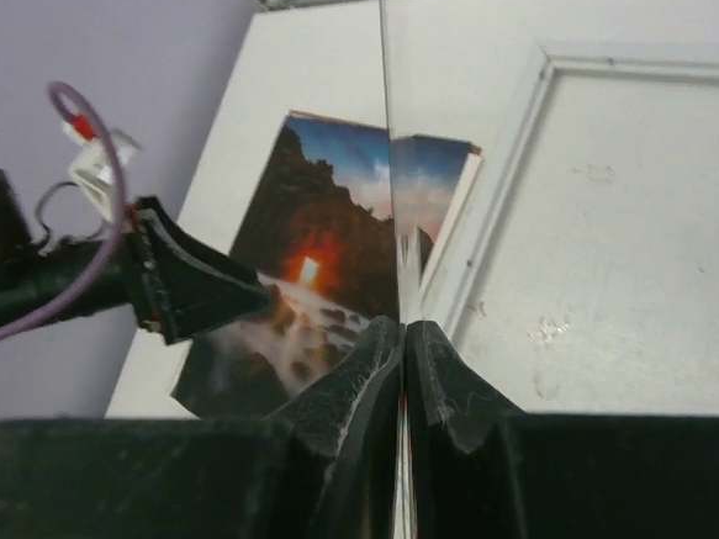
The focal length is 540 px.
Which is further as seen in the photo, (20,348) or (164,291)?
(20,348)

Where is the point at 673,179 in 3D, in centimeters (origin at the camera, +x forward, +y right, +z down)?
(40.8, 25.5, -7.3)

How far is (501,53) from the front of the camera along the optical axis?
21.42 inches

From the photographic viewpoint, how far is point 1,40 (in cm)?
65.9

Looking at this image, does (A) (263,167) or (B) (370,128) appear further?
(A) (263,167)

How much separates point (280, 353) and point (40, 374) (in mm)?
377

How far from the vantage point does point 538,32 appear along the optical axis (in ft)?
1.72

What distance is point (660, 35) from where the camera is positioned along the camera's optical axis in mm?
444

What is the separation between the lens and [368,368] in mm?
104

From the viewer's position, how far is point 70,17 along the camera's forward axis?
70.4cm

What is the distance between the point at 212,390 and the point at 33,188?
1.131 ft

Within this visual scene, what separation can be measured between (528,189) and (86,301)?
0.38 metres

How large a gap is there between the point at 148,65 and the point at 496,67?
50.9 cm

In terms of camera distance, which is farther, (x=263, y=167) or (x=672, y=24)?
(x=263, y=167)

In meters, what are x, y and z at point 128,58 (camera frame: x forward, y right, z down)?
(0.764, -0.315, -0.291)

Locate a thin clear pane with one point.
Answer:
[386,152]

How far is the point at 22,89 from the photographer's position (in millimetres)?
684

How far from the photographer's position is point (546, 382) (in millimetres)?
431
